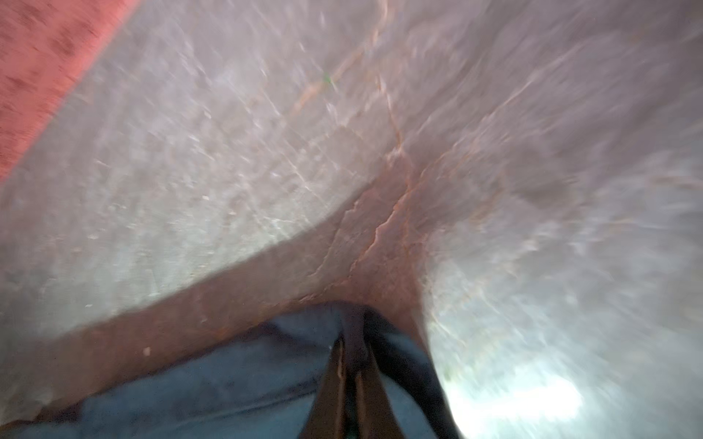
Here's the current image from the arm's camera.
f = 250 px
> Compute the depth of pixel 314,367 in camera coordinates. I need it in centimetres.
Its depth is about 16.2 centimetres.
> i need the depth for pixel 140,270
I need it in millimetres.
Roughly 230 millimetres from the viewpoint.
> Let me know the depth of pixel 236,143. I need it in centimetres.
That's 18.9 centimetres.
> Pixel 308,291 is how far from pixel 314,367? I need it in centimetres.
4.6 centimetres
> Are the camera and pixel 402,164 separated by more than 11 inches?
no
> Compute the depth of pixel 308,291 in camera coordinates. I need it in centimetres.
Pixel 308,291 sits about 16.7 centimetres away.
